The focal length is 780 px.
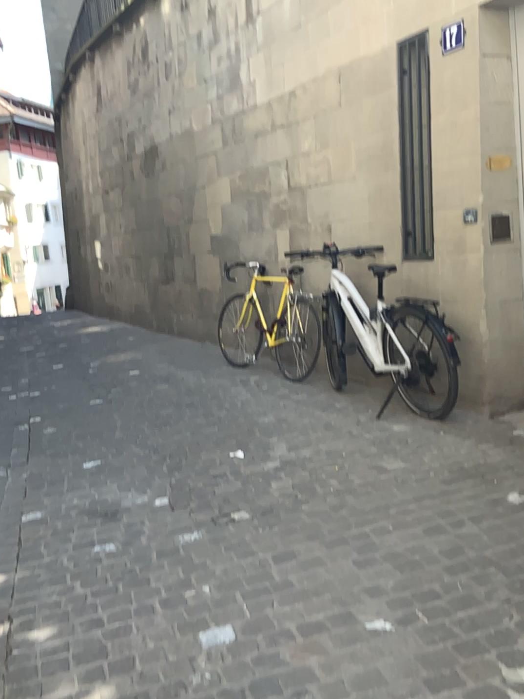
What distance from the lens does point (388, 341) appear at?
491 cm

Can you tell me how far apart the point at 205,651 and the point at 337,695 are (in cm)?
48

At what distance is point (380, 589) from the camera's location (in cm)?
269

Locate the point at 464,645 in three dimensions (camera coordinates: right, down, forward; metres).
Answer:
(0.59, 0.86, 2.29)

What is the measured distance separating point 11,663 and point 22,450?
2.59 meters

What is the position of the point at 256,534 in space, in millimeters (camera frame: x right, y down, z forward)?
(-21, 773, 3301)

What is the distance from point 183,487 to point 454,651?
6.57 feet

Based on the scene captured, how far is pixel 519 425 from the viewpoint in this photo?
4.44m

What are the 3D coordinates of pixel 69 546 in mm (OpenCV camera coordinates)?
(-822, 842, 3433)

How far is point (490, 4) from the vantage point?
435 cm

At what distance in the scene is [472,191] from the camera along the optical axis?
4.52 metres

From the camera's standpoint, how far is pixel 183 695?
7.33ft

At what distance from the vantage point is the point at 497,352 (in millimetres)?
4656

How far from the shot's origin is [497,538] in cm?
297

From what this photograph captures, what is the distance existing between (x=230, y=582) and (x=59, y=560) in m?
0.82

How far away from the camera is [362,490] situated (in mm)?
3658
